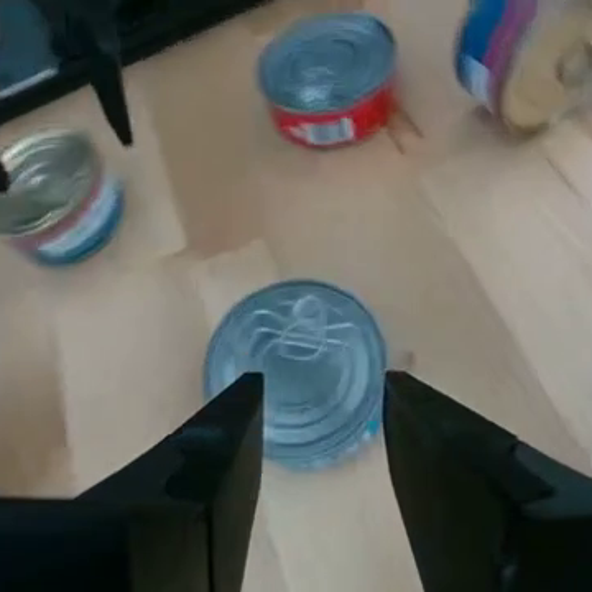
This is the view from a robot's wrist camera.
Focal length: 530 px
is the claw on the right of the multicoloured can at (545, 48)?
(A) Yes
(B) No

B

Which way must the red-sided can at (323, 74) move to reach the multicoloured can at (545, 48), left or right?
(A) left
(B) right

B

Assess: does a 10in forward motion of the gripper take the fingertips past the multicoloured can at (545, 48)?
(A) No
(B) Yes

B

